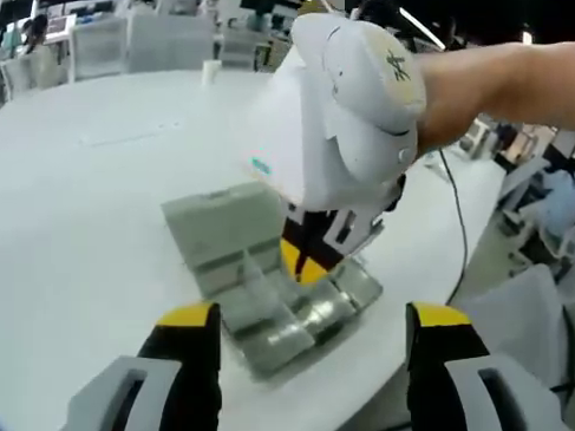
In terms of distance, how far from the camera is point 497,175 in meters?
0.989

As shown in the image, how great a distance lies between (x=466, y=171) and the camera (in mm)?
815

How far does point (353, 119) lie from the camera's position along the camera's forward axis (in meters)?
0.065

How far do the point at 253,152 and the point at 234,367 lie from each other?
0.203 metres

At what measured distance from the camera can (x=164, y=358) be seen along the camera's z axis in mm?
69

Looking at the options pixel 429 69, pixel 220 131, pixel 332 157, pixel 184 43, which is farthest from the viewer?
pixel 184 43

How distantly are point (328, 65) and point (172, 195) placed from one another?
1.119 feet

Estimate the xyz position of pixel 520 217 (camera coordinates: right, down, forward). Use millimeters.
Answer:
(2591, 90, 1909)

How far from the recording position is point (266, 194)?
1.219ft

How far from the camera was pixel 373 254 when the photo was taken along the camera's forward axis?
0.358 metres

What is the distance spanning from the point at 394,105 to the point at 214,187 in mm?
360

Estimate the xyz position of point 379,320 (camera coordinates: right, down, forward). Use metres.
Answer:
(0.110, 0.131, 0.274)

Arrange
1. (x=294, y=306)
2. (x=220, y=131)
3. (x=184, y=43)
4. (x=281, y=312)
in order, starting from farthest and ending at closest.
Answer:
(x=184, y=43), (x=220, y=131), (x=294, y=306), (x=281, y=312)

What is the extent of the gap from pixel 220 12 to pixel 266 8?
2.421ft

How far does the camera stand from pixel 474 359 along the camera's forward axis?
0.054 metres

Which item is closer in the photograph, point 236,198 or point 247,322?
point 247,322

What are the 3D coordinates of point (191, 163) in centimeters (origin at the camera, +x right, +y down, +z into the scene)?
(-17.1, -8.9, 41.5)

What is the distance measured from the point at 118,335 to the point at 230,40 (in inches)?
114.26

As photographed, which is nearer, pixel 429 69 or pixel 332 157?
pixel 332 157

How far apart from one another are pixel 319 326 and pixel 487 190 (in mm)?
889

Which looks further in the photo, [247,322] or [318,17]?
[247,322]

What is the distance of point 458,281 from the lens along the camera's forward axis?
349 mm

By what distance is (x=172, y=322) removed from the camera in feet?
0.298
